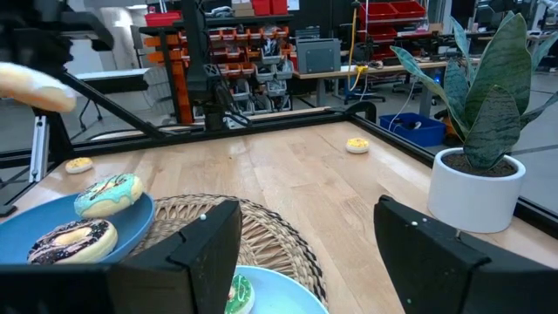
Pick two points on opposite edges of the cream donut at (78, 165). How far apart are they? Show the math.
True size ≈ 5.2 cm
Edge pixels: (65, 166), (91, 166)
Size in the image = 91 - 65 = 26 px
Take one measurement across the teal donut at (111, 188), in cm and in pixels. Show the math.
True size ≈ 7.2 cm
Edge pixels: (75, 201), (131, 187)
Size in the image = √((131 - 75)² + (201 - 187)²) = 58 px
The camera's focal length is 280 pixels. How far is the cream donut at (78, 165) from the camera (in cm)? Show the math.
Distance = focal length × true size / size in the image = 280 × 5.2 / 26 = 56.0 cm
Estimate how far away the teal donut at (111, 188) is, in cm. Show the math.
Distance = focal length × true size / size in the image = 280 × 7.2 / 58 = 34.8 cm
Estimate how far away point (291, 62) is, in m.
2.32
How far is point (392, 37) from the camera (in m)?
3.50
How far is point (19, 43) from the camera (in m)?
0.33
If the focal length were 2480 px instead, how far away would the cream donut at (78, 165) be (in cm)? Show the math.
Distance = focal length × true size / size in the image = 2480 × 5.2 / 26 = 496.0 cm
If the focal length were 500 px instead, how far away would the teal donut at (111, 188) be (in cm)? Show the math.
Distance = focal length × true size / size in the image = 500 × 7.2 / 58 = 62.1 cm
